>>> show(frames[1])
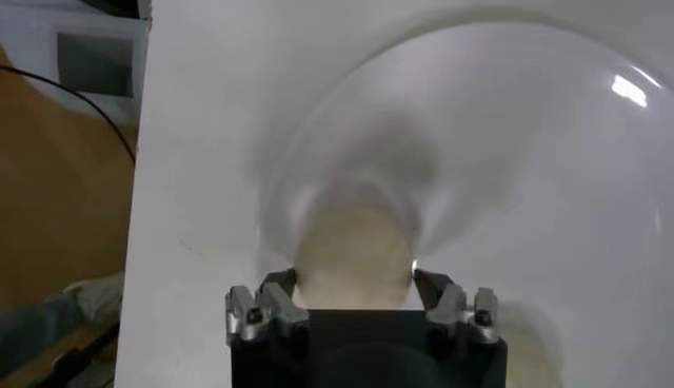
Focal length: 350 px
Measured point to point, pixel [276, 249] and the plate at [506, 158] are 17.5 centimetres apart.
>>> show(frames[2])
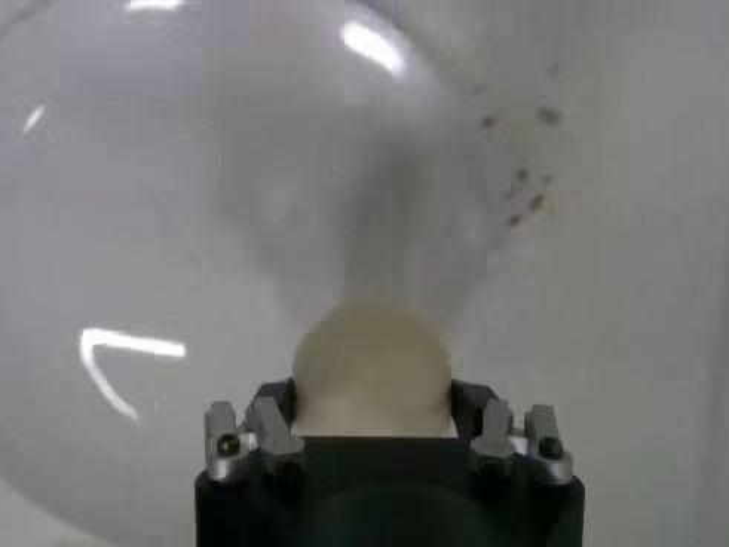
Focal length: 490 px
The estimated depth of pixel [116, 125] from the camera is 26.7 centimetres.
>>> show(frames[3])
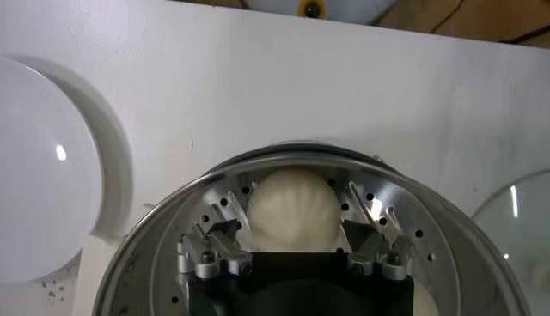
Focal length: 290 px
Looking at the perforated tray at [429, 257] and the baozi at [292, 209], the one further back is the perforated tray.
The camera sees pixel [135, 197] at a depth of 41.2 centimetres.
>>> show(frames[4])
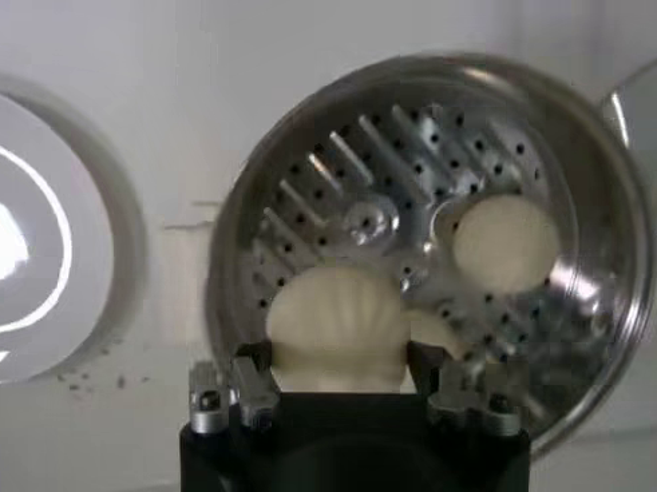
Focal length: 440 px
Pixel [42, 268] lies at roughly 46.7 centimetres from the camera.
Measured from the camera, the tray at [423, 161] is 33.7 centimetres away.
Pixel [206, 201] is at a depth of 47.5 centimetres.
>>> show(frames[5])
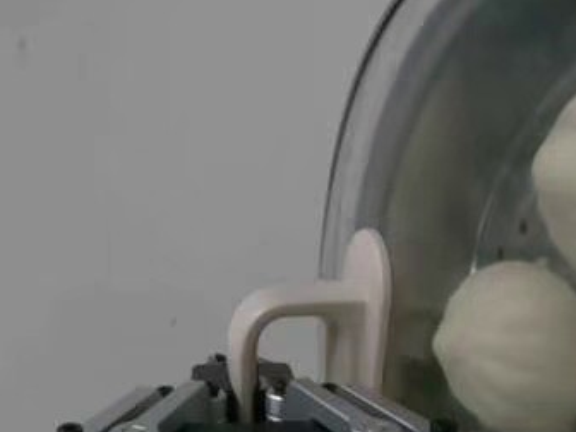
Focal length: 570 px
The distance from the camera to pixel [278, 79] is 48.4 centimetres.
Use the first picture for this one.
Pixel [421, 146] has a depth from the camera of 24.7 centimetres.
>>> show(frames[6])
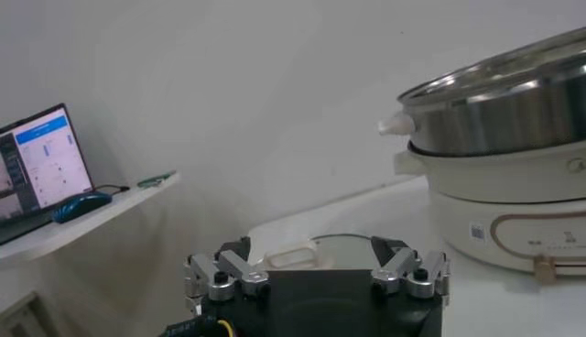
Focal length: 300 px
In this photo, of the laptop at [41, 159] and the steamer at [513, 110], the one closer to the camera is the steamer.
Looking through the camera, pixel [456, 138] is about 32.5 centimetres away.
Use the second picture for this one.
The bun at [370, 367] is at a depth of 22.1 centimetres.
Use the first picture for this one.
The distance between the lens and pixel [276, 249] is 24.6 centimetres.
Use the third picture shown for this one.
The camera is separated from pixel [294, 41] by 38.0 centimetres.
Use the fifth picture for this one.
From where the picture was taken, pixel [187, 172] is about 47.6 centimetres away.
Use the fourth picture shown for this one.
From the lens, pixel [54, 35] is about 42.5 centimetres away.
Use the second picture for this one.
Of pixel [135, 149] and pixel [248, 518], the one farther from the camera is pixel [135, 149].
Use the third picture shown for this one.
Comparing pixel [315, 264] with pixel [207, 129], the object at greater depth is pixel [207, 129].
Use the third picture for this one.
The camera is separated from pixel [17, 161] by 41.1 centimetres.
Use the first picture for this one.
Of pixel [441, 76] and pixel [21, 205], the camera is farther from pixel [21, 205].
